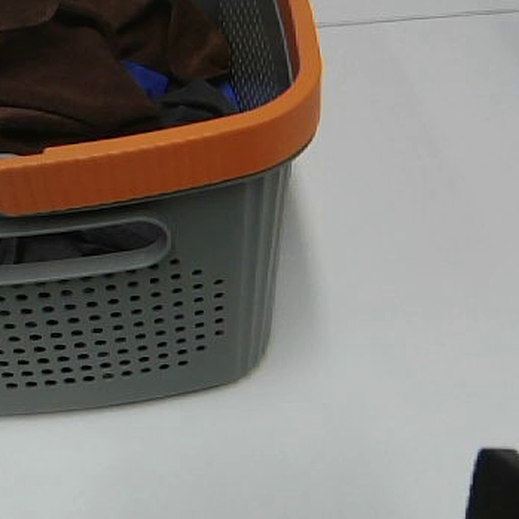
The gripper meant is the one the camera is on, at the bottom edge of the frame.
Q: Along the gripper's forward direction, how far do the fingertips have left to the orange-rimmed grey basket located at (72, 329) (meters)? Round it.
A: The orange-rimmed grey basket located at (72, 329): 0.23 m.
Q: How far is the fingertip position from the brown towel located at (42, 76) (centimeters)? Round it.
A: Around 35 cm, I'd say.
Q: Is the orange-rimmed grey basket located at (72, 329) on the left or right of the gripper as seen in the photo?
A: For the orange-rimmed grey basket located at (72, 329), it's left.
